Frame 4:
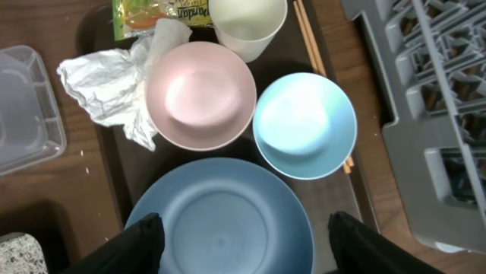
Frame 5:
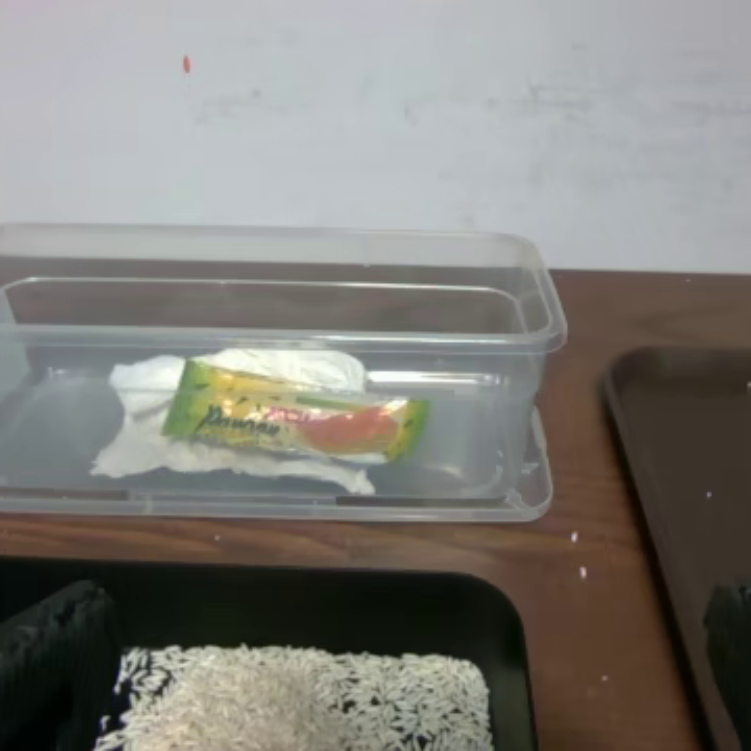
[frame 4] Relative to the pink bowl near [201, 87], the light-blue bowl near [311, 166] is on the right in the image.
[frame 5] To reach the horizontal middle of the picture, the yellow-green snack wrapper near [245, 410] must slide right.
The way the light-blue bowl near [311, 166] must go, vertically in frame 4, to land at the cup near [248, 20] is up.
